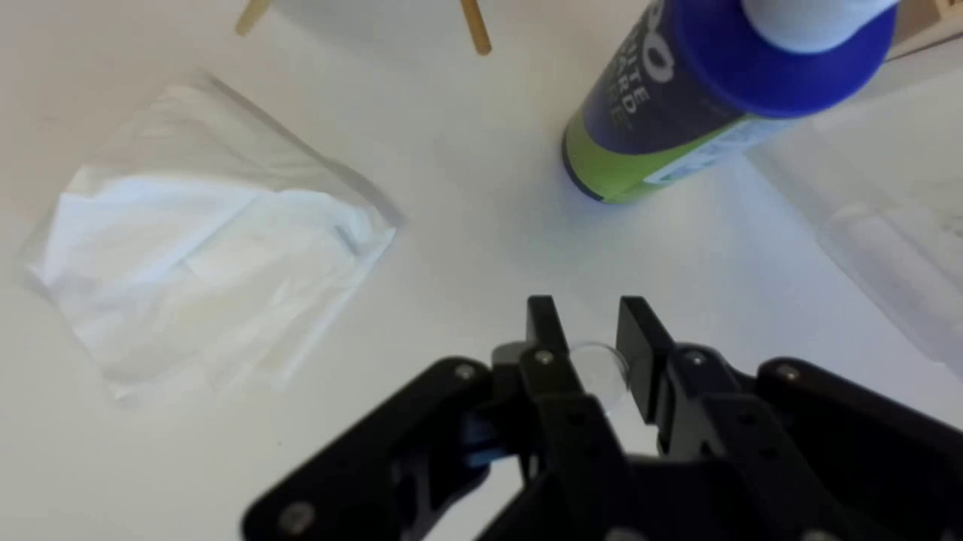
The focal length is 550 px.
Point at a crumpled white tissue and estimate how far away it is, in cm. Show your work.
Pixel: (219, 255)
Edges: (106, 382), (289, 131)
Span in pixels = √((289 − 106)² + (382 − 131)²) = 311 px
True span ≈ 13.5 cm
Distance from the camera = focal length × true span ÷ span in pixels = 550 × 13.5 ÷ 311 = 23.9 cm
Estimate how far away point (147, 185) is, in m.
0.218
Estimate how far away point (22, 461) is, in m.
0.246
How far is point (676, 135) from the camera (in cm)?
15.5
